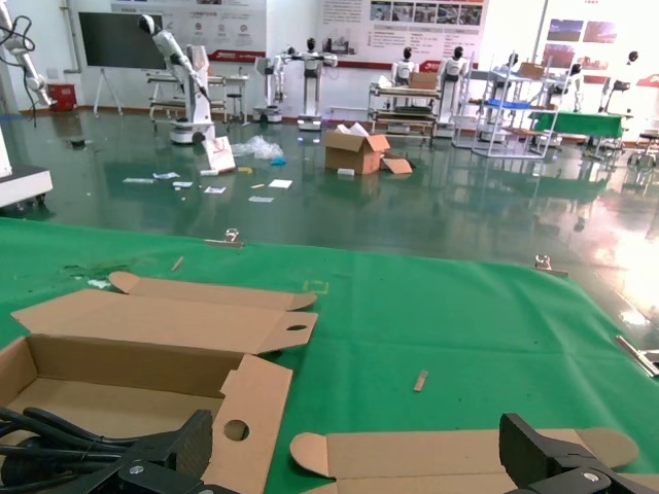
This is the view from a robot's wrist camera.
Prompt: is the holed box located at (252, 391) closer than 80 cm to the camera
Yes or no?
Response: Yes

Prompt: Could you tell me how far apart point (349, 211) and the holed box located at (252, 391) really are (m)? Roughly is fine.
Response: Roughly 2.84 m

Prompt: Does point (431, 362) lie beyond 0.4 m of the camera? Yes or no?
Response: Yes

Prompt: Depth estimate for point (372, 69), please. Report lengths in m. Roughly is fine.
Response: Roughly 5.47 m

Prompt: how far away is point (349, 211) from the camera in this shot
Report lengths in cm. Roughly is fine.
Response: Roughly 315 cm

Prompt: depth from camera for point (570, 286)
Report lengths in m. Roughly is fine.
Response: Roughly 0.66 m

